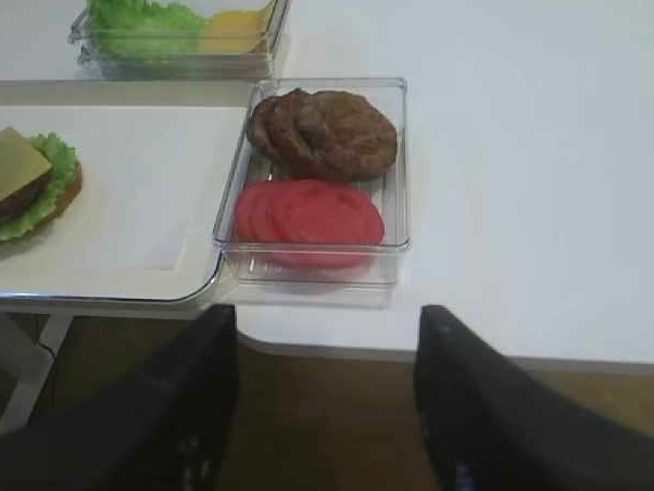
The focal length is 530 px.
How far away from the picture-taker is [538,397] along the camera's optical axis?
0.257 feet

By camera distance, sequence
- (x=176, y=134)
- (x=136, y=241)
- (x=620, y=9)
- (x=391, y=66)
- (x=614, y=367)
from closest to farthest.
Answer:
1. (x=614, y=367)
2. (x=136, y=241)
3. (x=176, y=134)
4. (x=391, y=66)
5. (x=620, y=9)

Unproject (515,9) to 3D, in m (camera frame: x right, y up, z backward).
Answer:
(0.218, 0.273, -0.611)

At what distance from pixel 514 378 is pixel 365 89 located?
0.412 meters

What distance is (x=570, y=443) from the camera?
63 millimetres

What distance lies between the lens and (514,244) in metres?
0.396

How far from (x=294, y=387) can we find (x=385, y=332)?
893mm

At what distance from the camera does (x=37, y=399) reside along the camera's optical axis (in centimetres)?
120.0

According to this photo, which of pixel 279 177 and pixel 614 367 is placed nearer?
pixel 614 367

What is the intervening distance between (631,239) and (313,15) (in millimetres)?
431

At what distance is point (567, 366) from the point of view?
34.2cm

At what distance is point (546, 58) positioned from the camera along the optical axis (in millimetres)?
545

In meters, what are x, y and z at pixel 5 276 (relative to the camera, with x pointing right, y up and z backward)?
(-0.241, -0.023, -0.403)

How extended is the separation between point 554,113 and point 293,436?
0.878 m

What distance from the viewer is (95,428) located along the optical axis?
67 millimetres

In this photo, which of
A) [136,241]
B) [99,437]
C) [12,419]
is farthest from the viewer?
[12,419]

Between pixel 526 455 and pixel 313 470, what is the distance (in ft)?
3.656

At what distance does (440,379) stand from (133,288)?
32.8cm

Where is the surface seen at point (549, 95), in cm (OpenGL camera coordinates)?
(21.2, 14.4, -50.6)

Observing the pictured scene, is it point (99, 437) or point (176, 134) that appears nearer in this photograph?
point (99, 437)

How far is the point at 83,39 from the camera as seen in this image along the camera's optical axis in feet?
1.651

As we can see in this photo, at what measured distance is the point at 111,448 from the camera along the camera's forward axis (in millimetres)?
61
